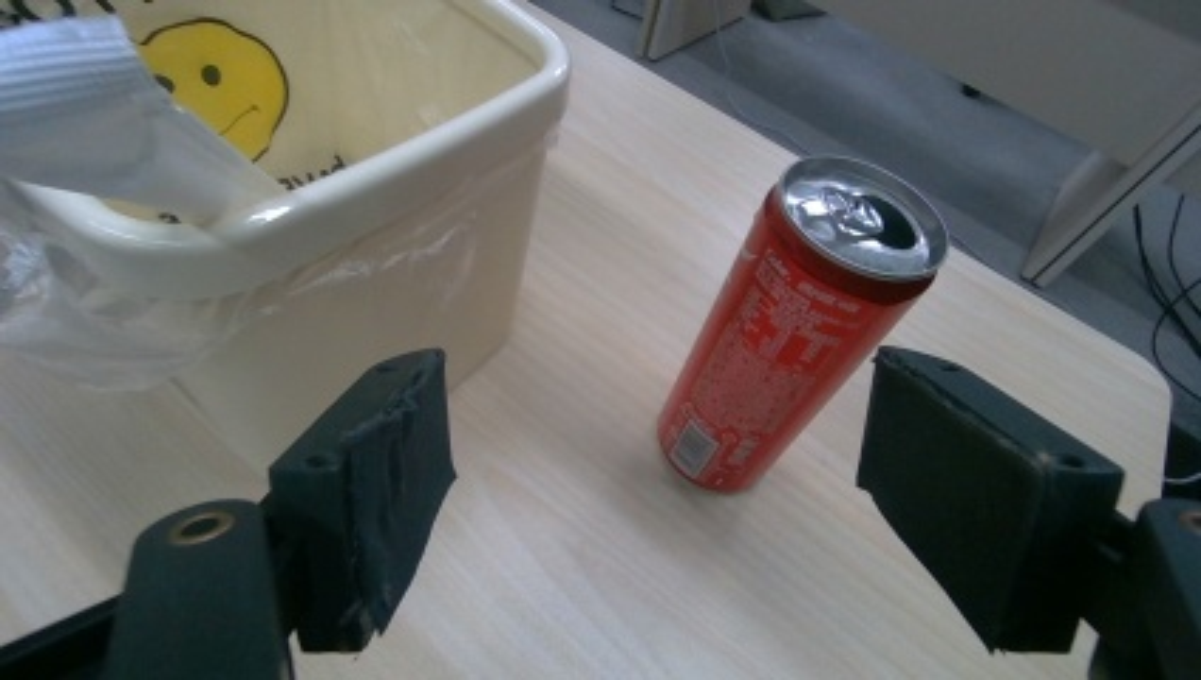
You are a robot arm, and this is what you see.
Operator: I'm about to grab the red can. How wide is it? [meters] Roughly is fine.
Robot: 0.05 metres
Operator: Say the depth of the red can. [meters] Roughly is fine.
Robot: 0.19 metres
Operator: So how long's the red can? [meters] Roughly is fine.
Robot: 0.15 metres
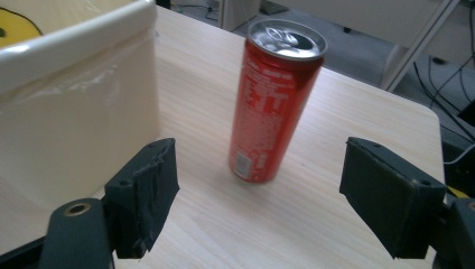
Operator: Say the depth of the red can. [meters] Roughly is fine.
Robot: 0.17 metres
